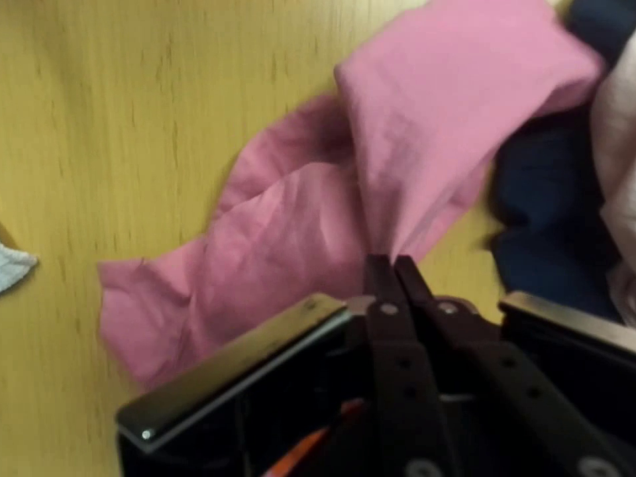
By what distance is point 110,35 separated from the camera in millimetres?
277

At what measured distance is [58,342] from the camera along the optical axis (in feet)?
1.058

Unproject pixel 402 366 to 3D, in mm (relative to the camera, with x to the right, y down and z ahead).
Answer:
(17, 25, 96)

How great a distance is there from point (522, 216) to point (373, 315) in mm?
179

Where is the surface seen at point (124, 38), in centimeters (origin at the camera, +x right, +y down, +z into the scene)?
(-11.1, -11.5, 27.7)

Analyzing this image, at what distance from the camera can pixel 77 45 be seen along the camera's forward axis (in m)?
0.279

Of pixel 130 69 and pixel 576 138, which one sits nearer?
pixel 576 138

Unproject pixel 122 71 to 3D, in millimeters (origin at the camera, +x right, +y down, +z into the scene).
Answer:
(-114, -97, 281)

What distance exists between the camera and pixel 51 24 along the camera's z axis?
277mm

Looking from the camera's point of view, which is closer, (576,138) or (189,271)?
(576,138)

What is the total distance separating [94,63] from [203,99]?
0.217 feet

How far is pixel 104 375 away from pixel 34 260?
8.9 cm

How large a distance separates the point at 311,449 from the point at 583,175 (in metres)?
0.231

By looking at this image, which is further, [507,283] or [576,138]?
[507,283]

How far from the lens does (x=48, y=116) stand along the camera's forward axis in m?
0.289

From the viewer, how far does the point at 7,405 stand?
13.18 inches

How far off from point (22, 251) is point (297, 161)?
188 millimetres

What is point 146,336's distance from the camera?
29.8 cm

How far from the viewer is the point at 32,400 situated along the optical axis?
1.093 feet

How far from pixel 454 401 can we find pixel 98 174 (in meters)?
0.266

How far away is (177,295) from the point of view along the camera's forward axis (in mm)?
284
